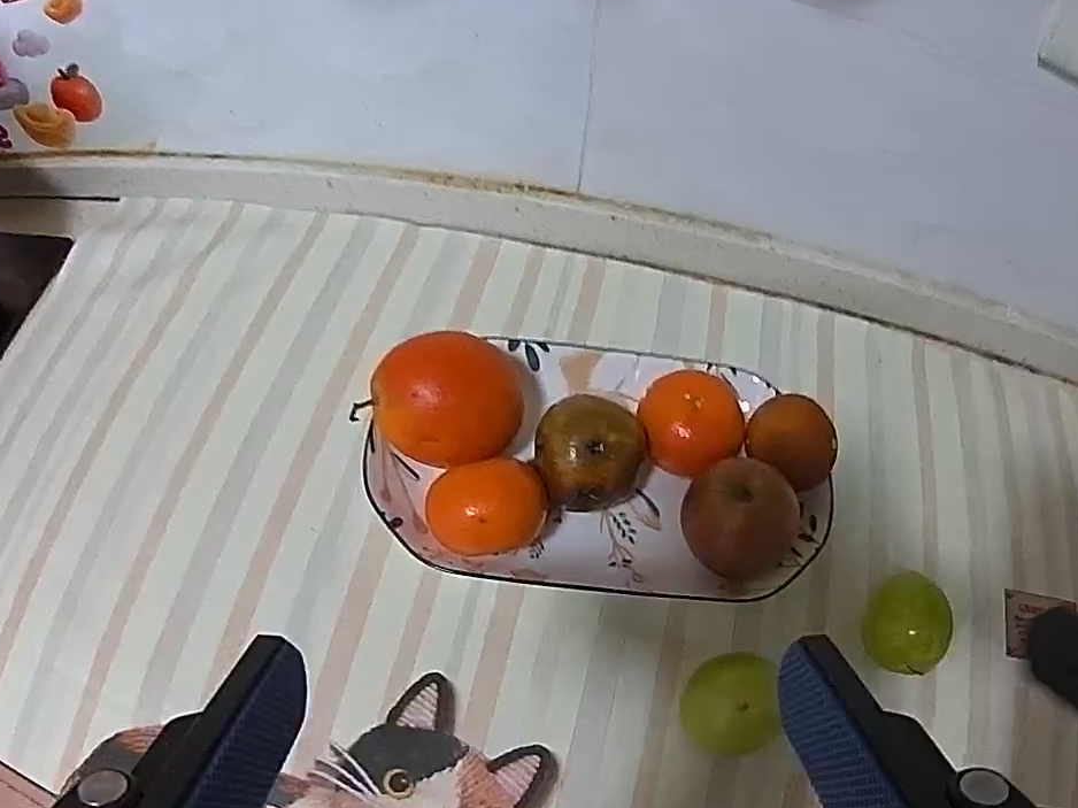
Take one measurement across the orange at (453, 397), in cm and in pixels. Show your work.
Physical span ≈ 8.0 cm
Edge pixels: (375, 409), (522, 387)
Span in pixels = sqrt((522 - 375)^2 + (409 - 387)^2) = 149 px
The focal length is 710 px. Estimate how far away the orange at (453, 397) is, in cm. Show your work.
Distance from the camera = focal length * physical span / span in pixels = 710 * 8.0 / 149 = 38.1 cm
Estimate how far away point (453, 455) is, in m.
0.374
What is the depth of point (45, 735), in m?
0.322
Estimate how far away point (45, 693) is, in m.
0.334
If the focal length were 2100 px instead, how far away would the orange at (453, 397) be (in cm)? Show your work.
Distance from the camera = focal length * physical span / span in pixels = 2100 * 8.0 / 149 = 112.8 cm
